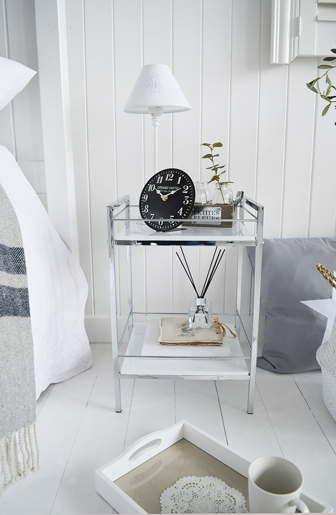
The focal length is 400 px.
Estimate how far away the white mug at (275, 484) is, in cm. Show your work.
Edge pixels: (248, 483), (302, 483)
True size ~ 11.0 cm
Apparent size = 302 - 248 = 54 px
Depth = focal length * true size / apparent size = 400 * 11.0 / 54 = 81.5 cm
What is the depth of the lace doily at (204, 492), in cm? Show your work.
Edge pixels: (160, 496), (244, 497)
True size ~ 19.9 cm
Apparent size = sqrt((244 - 160)**2 + (497 - 496)**2) = 84 px
Depth = focal length * true size / apparent size = 400 * 19.9 / 84 = 94.8 cm
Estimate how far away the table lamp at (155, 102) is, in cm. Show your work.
Edge pixels: (123, 111), (170, 71)
True size ~ 19.5 cm
Apparent size = sqrt((170 - 123)**2 + (111 - 71)**2) = 62 px
Depth = focal length * true size / apparent size = 400 * 19.5 / 62 = 125.8 cm
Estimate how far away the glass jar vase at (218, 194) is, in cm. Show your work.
Edge pixels: (227, 182), (227, 204)
True size ~ 7.3 cm
Apparent size = 204 - 182 = 22 px
Depth = focal length * true size / apparent size = 400 * 7.3 / 22 = 132.7 cm
